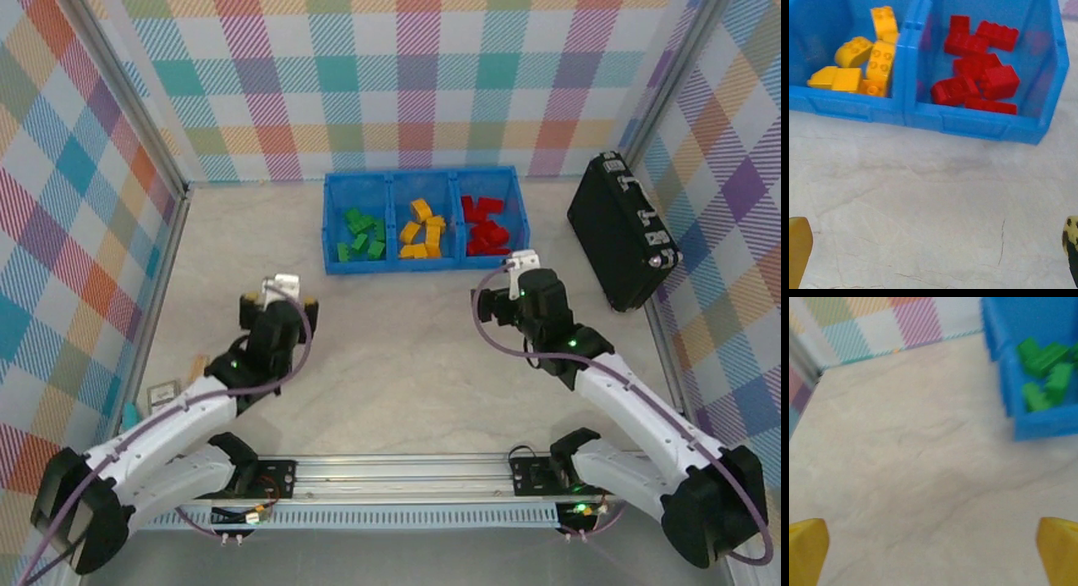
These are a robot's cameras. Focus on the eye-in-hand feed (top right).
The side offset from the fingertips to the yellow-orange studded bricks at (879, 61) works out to 7.3 cm to the left.
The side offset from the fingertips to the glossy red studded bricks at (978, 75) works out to 5.9 cm to the right.
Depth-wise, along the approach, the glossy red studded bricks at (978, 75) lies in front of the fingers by 27.7 cm.
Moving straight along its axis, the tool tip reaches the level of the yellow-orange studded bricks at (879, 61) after 27.5 cm.
